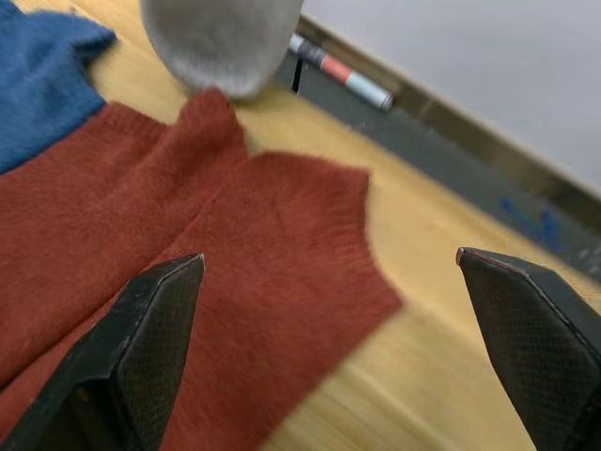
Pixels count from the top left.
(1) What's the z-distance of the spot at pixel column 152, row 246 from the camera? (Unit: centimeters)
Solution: 16.6 cm.
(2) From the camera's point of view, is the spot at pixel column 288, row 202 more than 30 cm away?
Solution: No.
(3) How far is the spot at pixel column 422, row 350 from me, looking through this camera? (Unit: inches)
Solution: 6.4 in.
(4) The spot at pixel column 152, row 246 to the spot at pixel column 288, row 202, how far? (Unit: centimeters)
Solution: 6.8 cm.
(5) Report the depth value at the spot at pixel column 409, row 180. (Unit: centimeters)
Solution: 19.9 cm.
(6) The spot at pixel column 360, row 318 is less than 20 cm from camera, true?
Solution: Yes.
